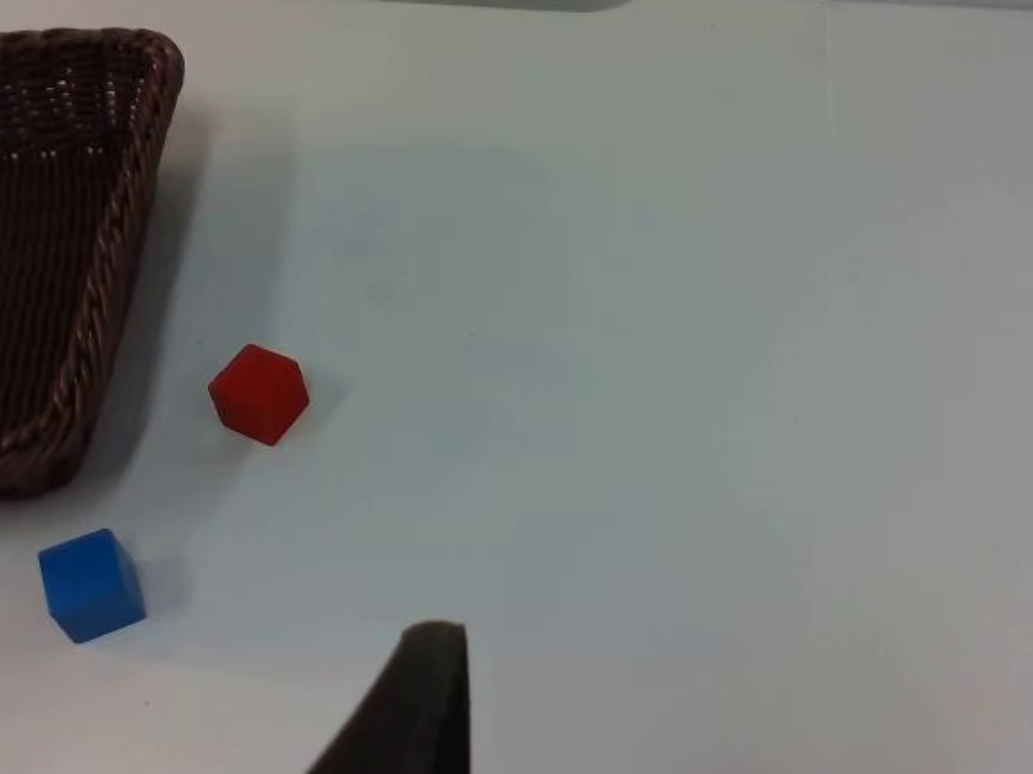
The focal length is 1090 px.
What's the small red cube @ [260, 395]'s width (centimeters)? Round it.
4
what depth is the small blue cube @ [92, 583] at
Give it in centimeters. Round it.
42
